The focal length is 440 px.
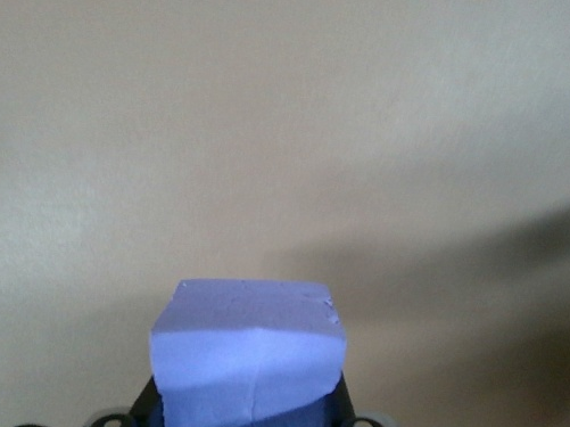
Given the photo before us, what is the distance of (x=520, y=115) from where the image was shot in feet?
0.96

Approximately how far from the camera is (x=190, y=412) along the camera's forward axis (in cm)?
13.0

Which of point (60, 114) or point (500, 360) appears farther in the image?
point (500, 360)

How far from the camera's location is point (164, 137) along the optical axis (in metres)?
0.28

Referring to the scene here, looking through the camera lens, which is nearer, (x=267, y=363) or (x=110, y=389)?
(x=267, y=363)

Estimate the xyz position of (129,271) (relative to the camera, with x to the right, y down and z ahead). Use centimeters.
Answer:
(-10.2, 3.8, 28.5)

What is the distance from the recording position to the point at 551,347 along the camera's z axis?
300mm

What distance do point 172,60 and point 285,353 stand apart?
0.705 ft

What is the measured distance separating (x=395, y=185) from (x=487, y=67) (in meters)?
0.10

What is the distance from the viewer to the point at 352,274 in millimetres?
292

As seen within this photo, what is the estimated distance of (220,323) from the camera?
133 millimetres

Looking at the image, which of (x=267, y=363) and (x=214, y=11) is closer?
(x=267, y=363)

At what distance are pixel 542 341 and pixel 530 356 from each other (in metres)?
0.01

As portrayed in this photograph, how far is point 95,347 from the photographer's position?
28.7cm

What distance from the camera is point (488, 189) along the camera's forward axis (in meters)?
0.29

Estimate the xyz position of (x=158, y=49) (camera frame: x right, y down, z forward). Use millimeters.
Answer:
(-79, -102, 279)

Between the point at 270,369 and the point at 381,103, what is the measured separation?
0.21 m

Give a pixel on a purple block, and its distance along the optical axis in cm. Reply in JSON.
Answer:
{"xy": [249, 384], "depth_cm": 13.1}
